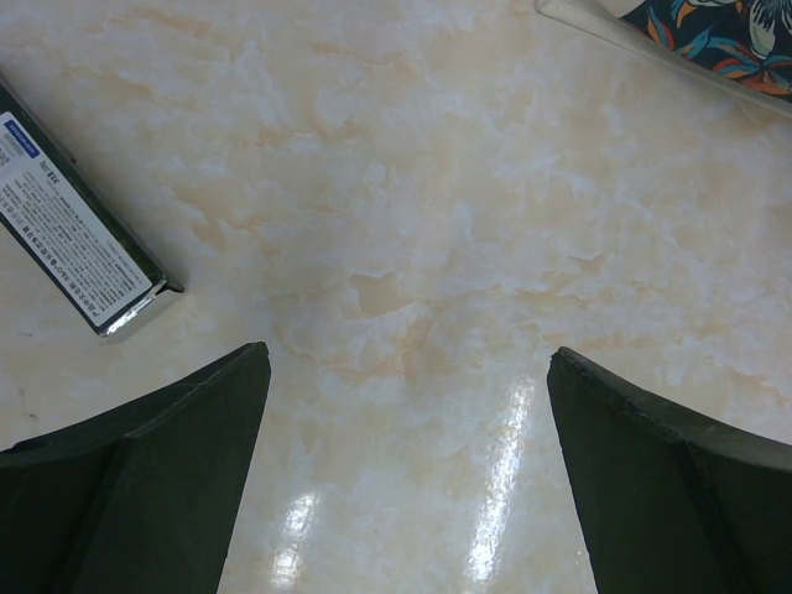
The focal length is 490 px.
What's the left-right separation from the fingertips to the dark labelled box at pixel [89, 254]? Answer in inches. 6.6 in to the left, more or less.
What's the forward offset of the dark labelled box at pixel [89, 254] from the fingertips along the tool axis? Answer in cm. Something like 9.7 cm.
